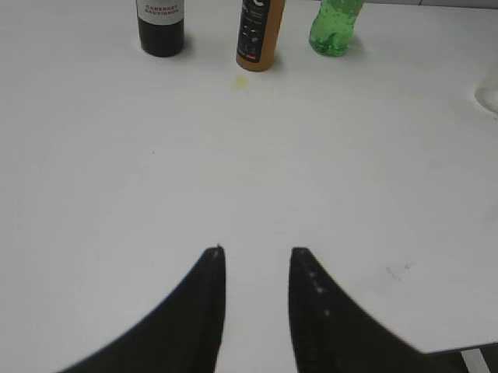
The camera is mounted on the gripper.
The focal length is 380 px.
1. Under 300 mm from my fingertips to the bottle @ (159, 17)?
No
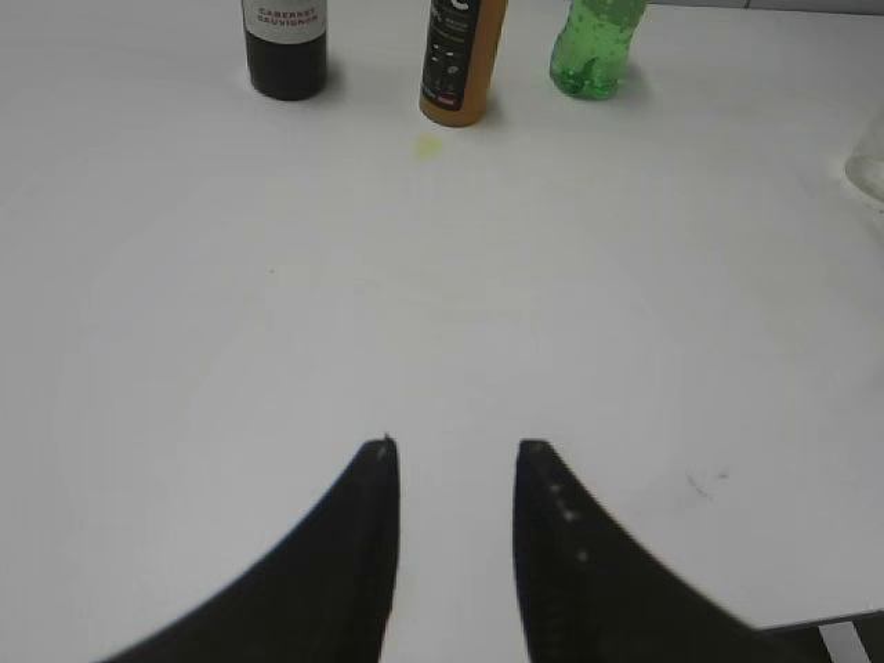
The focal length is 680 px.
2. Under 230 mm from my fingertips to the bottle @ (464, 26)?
No
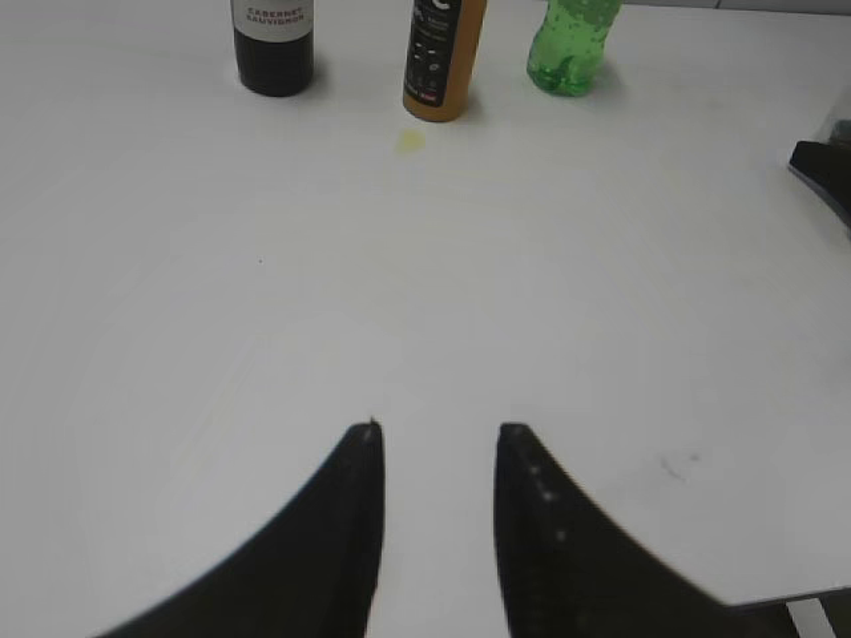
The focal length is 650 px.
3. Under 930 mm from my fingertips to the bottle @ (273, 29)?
Yes
